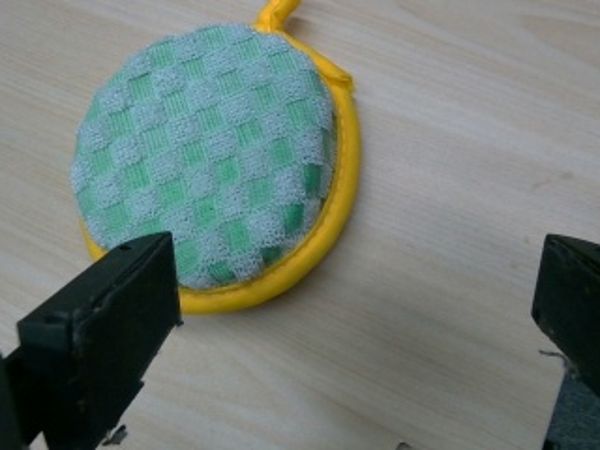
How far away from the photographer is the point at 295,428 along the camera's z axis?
150mm

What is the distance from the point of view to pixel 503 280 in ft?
0.494

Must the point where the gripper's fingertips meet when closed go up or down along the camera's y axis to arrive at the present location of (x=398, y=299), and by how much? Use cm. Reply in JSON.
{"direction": "down", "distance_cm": 2.2}

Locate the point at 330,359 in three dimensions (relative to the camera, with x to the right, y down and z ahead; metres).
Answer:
(0.012, 0.051, 0.154)

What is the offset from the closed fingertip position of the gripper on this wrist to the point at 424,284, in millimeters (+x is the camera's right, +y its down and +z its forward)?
(34, 16, 43)

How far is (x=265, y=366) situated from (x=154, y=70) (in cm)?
12.3

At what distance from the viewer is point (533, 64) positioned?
170 millimetres

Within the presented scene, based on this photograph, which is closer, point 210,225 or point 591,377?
point 591,377

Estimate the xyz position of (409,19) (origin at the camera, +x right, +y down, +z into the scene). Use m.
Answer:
(0.051, -0.095, 0.186)

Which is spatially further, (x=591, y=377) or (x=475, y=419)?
(x=475, y=419)

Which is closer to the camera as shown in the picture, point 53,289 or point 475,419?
point 475,419

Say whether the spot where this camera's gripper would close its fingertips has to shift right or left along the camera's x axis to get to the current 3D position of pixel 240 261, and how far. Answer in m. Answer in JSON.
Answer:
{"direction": "left", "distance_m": 0.034}

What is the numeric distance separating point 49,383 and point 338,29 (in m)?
0.182

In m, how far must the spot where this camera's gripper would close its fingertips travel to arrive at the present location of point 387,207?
0.059

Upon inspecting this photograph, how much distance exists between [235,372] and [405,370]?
0.065m

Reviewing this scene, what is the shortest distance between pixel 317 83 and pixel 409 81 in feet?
0.167

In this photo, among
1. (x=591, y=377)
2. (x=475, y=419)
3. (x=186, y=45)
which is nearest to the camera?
(x=591, y=377)

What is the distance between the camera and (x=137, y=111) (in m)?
0.159

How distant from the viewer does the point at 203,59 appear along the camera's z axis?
0.527ft

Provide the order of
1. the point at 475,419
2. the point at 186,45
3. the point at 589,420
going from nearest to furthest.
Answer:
the point at 475,419 → the point at 186,45 → the point at 589,420

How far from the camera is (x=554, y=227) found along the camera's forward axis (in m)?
0.152

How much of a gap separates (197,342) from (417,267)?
9.2cm

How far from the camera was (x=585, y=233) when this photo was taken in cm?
15.0

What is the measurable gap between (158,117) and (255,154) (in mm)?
43

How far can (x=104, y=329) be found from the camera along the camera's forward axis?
0.216 feet

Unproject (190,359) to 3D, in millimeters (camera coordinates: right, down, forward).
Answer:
(-43, 53, 163)

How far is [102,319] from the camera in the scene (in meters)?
0.066
